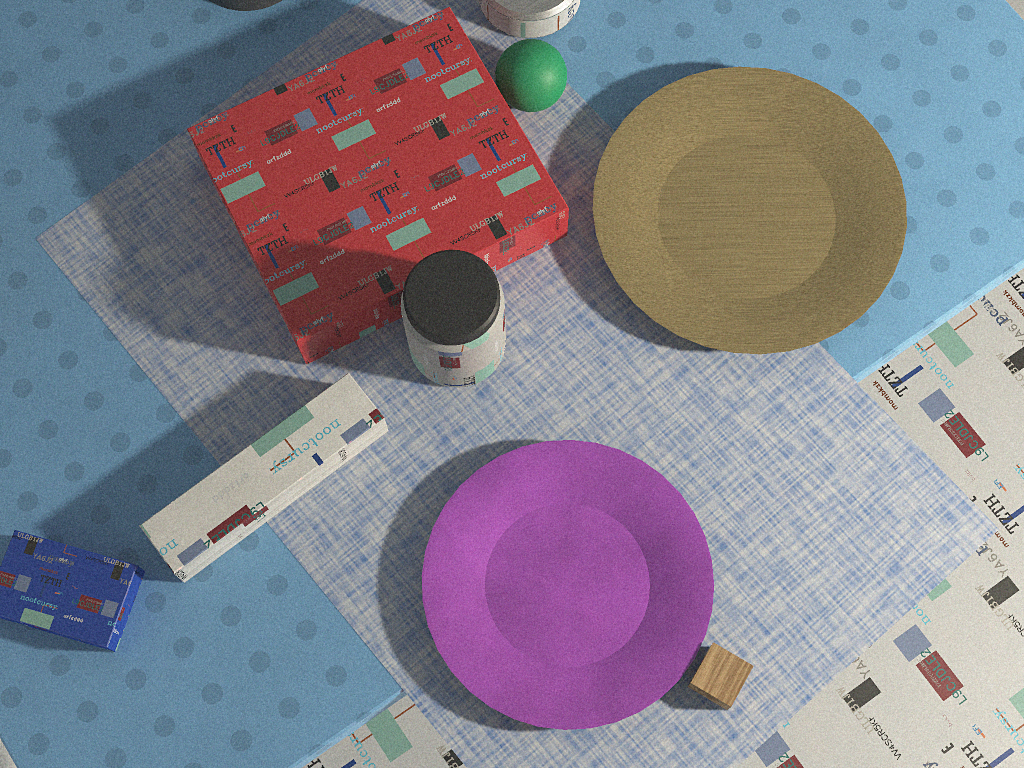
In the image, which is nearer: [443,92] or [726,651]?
[726,651]

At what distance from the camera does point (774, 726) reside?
3.520ft

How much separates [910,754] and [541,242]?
2.824 ft

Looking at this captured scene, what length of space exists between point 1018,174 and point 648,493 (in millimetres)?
397

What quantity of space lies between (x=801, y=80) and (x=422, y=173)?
1.023 feet

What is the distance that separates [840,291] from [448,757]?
80.6 cm

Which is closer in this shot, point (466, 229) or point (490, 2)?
point (466, 229)

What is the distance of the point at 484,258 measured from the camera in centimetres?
114.5

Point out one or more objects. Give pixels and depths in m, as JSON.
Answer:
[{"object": "plate", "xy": [749, 210], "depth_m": 1.190}]

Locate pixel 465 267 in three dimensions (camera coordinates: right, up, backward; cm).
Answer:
(-3.3, 8.2, -106.8)

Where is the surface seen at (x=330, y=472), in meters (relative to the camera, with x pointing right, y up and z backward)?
(-0.134, -0.065, -1.127)

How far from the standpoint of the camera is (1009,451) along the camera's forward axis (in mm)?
1816

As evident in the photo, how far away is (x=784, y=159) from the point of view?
120.3 cm

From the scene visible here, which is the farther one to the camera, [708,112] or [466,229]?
[708,112]

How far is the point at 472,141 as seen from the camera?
115.6cm

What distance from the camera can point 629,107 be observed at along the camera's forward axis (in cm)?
122.3

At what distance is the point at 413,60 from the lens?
1178 millimetres

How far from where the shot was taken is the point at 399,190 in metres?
1.144
